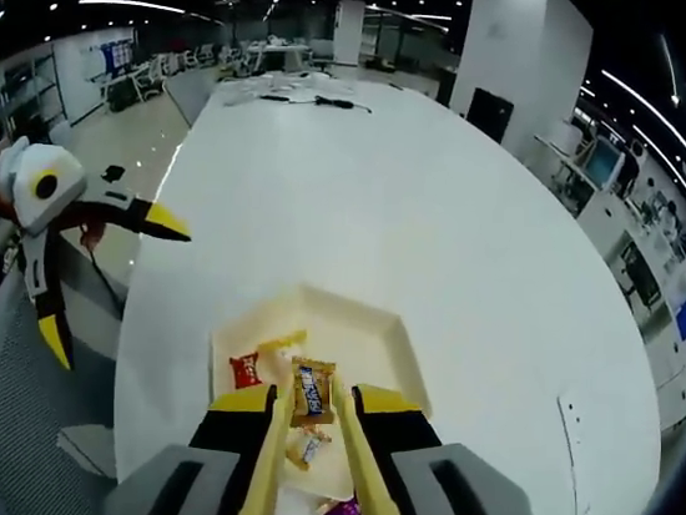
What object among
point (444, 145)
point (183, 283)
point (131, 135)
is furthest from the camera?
point (131, 135)

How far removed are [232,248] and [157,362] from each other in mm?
185

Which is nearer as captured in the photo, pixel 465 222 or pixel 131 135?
pixel 465 222

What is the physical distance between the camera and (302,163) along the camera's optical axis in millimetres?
520

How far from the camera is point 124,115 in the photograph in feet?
10.59

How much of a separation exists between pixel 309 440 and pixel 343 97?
1.11m

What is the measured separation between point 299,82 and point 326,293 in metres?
1.12

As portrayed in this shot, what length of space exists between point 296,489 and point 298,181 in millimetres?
471

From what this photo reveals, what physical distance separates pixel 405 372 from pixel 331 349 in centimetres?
8.3

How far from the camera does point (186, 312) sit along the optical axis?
27.1 centimetres

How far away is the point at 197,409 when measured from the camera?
20.3 centimetres

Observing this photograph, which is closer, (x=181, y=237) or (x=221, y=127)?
(x=181, y=237)

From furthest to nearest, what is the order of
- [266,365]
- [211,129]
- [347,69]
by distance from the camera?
[347,69] > [211,129] > [266,365]

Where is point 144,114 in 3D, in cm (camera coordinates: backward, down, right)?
(-314.7, -263.7, -340.6)

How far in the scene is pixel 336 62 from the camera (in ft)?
15.17

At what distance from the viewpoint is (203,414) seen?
7.93 inches

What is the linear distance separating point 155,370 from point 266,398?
0.23m

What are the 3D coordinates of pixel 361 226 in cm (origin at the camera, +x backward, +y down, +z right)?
(-41.3, -4.9, 2.9)

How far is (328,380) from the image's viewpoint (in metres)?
0.12

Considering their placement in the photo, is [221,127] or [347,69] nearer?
[221,127]

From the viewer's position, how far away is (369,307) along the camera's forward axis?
0.924 ft

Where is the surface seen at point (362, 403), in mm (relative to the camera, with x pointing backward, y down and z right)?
(-82, 51, 8)

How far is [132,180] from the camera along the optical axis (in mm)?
1898
